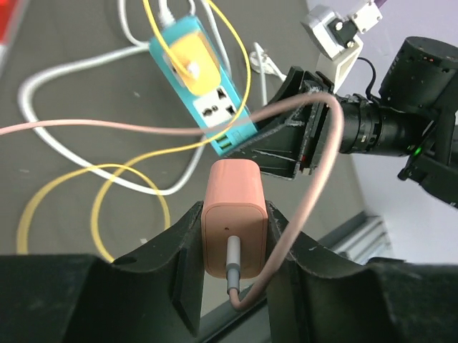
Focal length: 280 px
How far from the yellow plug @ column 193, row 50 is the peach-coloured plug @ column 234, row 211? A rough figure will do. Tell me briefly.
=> Straight line: 15 centimetres.
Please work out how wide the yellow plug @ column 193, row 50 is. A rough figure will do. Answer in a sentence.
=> That'd be about 3 centimetres.
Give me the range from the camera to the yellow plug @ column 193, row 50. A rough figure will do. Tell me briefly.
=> Approximately 21 centimetres.
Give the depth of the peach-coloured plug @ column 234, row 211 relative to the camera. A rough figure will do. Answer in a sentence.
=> That's 11 centimetres.
